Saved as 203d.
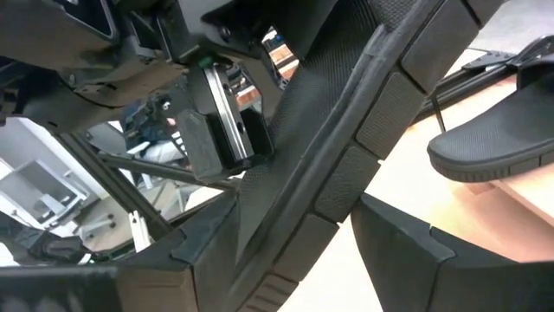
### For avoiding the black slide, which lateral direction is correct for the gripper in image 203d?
left

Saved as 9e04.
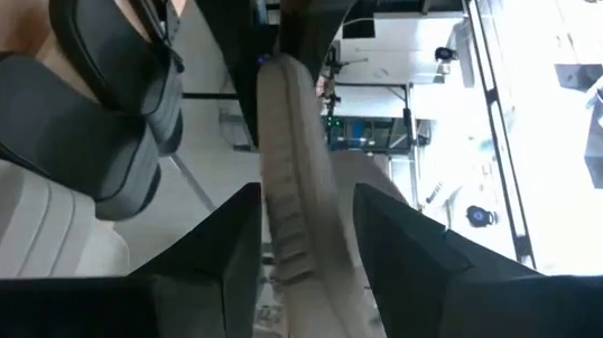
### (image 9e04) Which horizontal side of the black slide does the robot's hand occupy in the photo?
right

